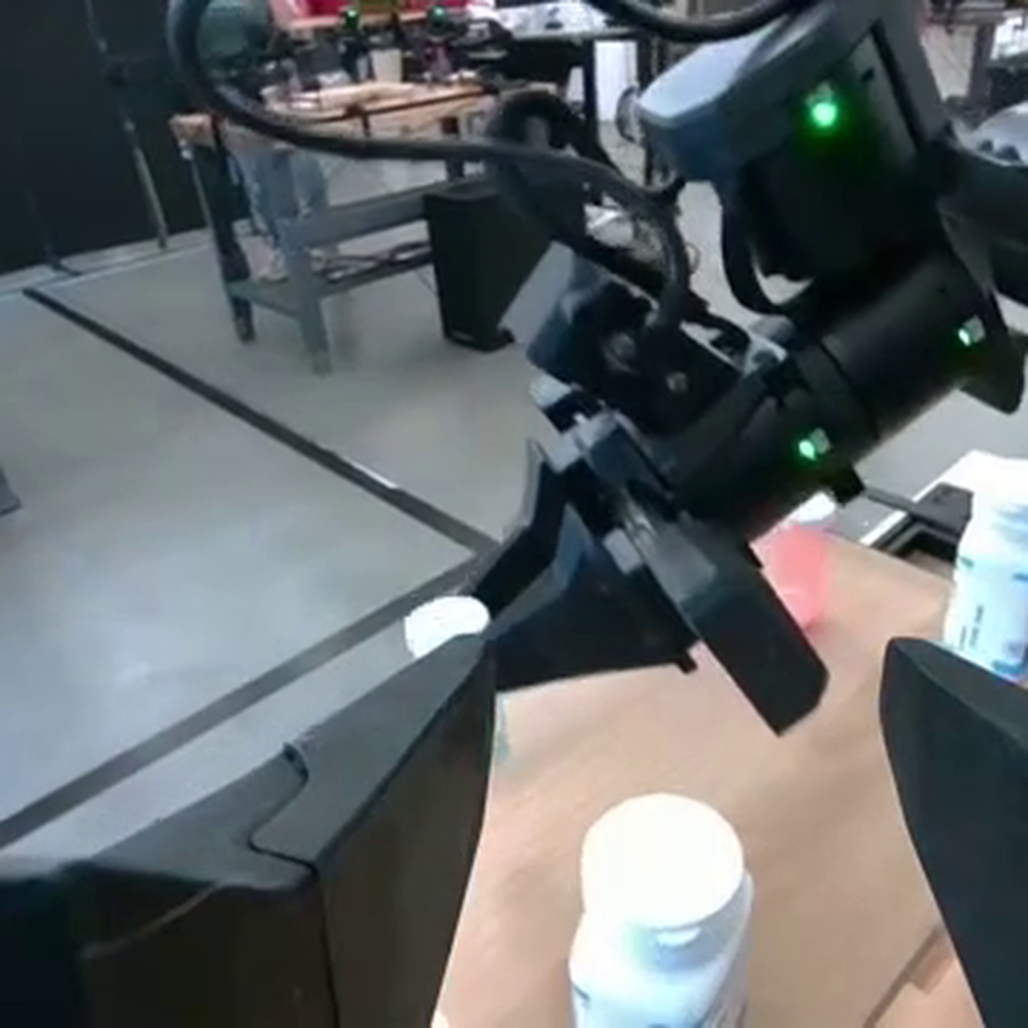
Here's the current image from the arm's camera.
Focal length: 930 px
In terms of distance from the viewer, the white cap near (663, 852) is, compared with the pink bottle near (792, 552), closer.
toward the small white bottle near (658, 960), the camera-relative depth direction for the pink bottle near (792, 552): closer
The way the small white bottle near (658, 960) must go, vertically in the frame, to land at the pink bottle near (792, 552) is up.
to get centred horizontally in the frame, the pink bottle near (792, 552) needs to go left.
